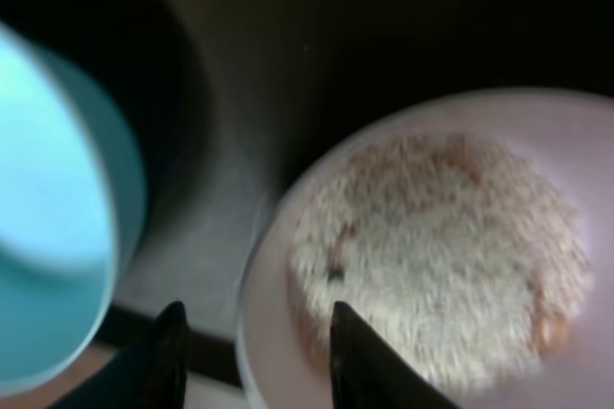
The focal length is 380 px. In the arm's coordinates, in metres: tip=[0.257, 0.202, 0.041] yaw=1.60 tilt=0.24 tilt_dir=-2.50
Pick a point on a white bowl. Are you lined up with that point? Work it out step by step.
White bowl: pixel (567, 128)
Spot straight below the gripper: (271, 264)
Error right in the image ~ 0.085 m
Error up in the image ~ 0.050 m
Image right, in the arm's axes = (cos(yaw), sin(yaw)) = (cos(1.60), sin(1.60)) = (-0.029, 1.000)
Image up, in the arm's axes = (-sin(yaw), cos(yaw)) = (-1.000, -0.029)
Move = error right * image right + error up * image up = 0.085 * (-0.029, 1.000) + 0.050 * (-1.000, -0.029) = (-0.052, 0.084) m
Target = tip + move = (0.257, 0.202) + (-0.052, 0.084) = (0.205, 0.286) m
Distance to move = sqrt((-0.052)**2 + 0.084**2) = 0.099 m
Lined up (within 0.02 m)? 0.099 >= 0.02, so no
